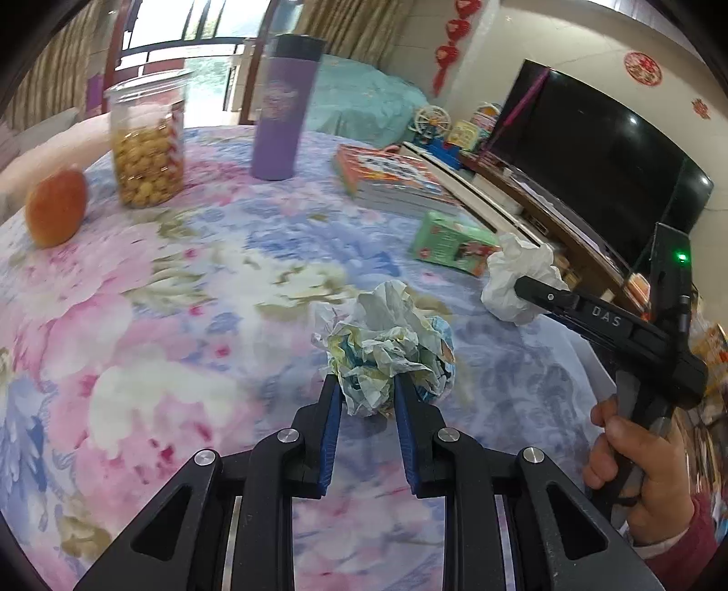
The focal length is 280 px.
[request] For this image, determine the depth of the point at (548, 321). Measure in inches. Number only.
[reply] 10.7
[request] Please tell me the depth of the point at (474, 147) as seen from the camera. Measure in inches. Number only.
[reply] 52.6
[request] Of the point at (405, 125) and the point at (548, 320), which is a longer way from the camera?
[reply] point at (405, 125)
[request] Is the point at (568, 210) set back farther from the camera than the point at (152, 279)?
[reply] Yep.
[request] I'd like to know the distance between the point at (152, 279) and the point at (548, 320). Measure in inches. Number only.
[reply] 15.1
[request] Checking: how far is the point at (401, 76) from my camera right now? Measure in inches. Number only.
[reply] 66.7
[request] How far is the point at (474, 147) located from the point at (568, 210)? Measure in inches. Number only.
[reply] 26.0
